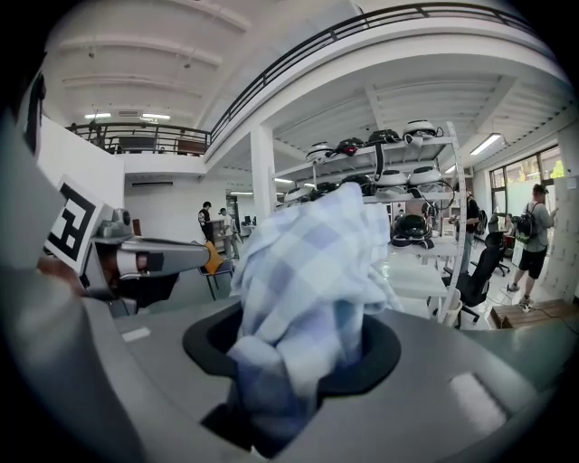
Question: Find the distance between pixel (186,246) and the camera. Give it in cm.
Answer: about 13.2 cm

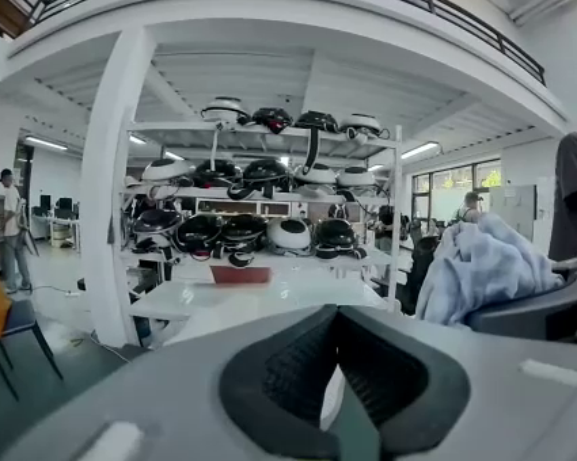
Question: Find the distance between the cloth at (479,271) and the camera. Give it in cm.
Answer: about 10.3 cm

